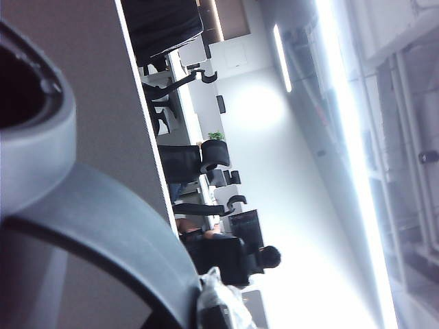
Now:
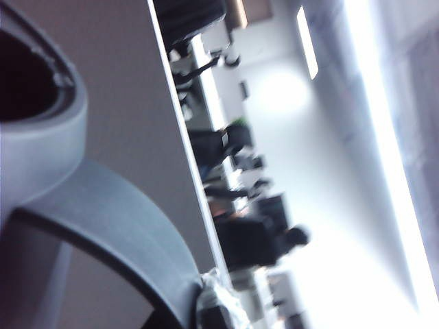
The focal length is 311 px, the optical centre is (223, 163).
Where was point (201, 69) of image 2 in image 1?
[178, 84]
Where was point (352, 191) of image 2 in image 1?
[325, 206]
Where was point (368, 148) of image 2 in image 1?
[339, 164]
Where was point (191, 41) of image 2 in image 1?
[168, 56]
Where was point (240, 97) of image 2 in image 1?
[217, 111]
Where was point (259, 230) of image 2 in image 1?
[234, 246]
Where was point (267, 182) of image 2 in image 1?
[242, 198]
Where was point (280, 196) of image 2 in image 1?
[253, 213]
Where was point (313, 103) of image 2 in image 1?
[288, 117]
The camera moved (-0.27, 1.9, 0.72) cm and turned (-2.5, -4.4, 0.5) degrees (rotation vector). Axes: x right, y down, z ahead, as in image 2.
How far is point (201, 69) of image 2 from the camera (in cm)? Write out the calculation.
In image 1: (178, 84)
Lens distortion: small
Corrected for the turn = (178, 84) rotated by (2.5, 4.4, -0.5) degrees = (201, 70)
Parallax in y = 70 − 69 = 1 px, too small to triangulate
Depth by eye ≈ 282.6 cm
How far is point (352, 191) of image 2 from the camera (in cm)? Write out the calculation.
In image 1: (325, 206)
Lens distortion: small
Corrected for the turn = (325, 206) rotated by (2.5, 4.4, -0.5) degrees = (352, 192)
Parallax in y = 192 − 191 = 1 px, too small to triangulate
Depth by eye ≈ 426.9 cm
